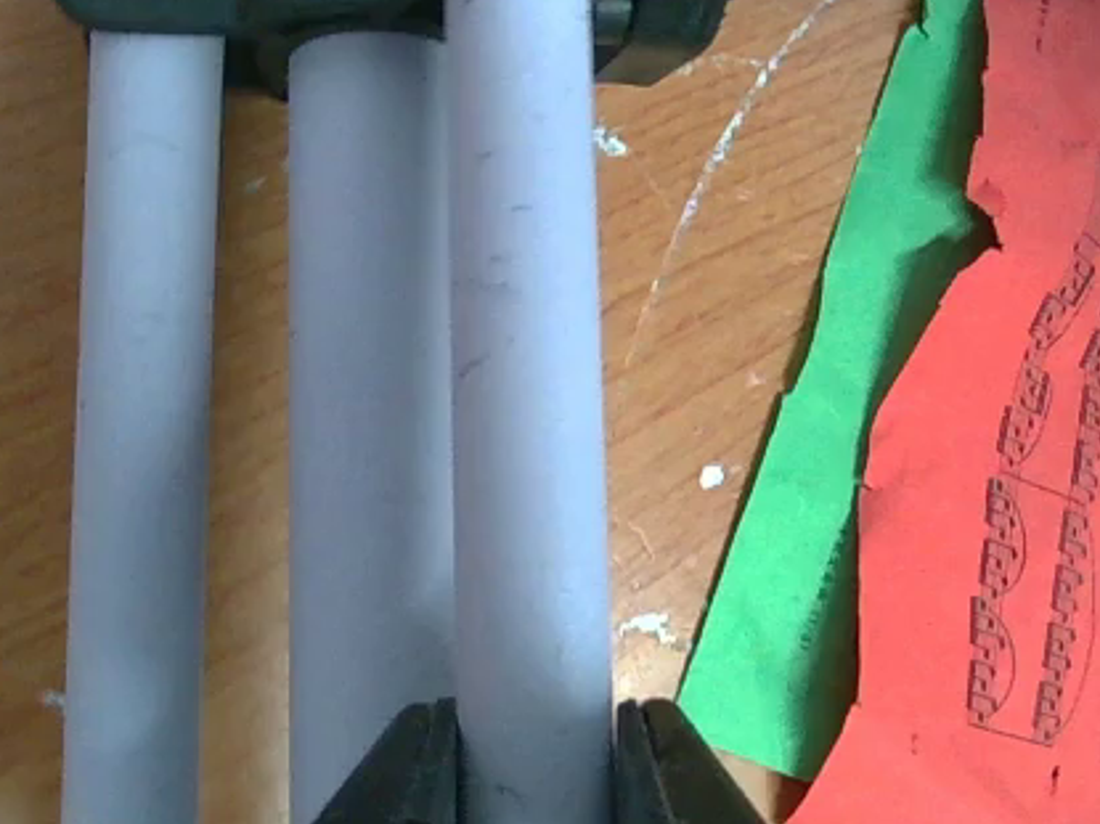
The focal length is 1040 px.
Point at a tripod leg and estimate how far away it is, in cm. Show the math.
Pixel: (152, 147)
Edge pixels: (74, 525), (206, 530)
Size in the image = √((206 - 74)² + (530 - 525)²) = 132 px
Real size ≈ 1.2 cm
Depth = focal length × real size / size in the image = 1040 × 1.2 / 132 = 9.5 cm
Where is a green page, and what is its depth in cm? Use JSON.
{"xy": [772, 676], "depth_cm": 17.2}
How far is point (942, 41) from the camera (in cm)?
19.8
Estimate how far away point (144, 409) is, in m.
0.100
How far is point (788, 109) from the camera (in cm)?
17.9
